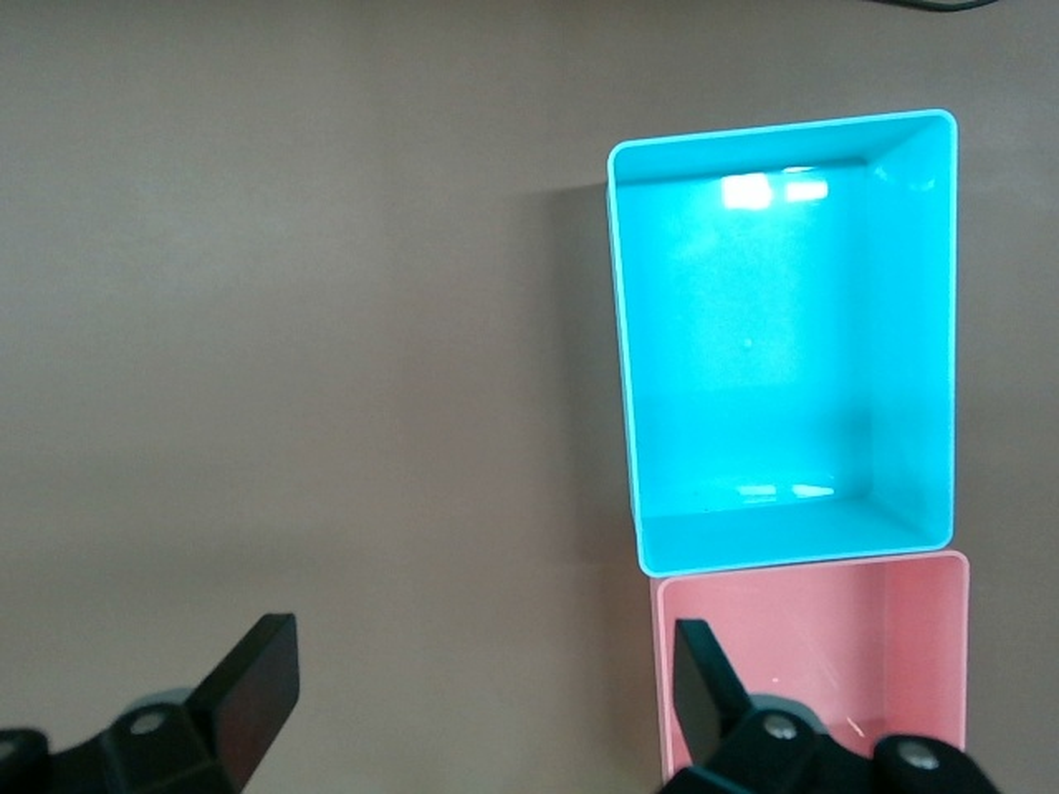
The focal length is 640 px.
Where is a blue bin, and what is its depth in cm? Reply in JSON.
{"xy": [785, 255], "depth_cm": 54.8}
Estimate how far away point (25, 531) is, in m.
0.59
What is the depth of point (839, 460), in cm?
57.9
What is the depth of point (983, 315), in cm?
55.1
